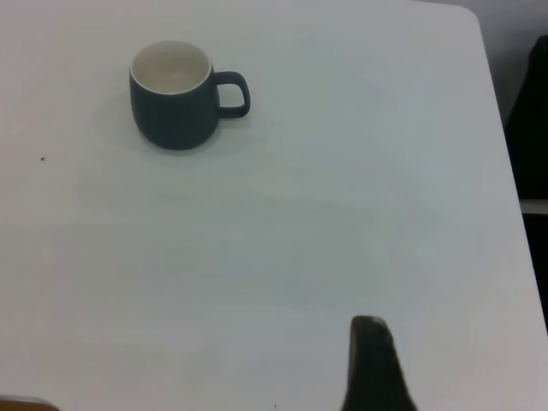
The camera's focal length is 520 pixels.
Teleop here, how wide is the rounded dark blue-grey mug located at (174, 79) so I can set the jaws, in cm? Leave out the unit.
10.2
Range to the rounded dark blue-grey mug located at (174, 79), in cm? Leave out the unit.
55.8
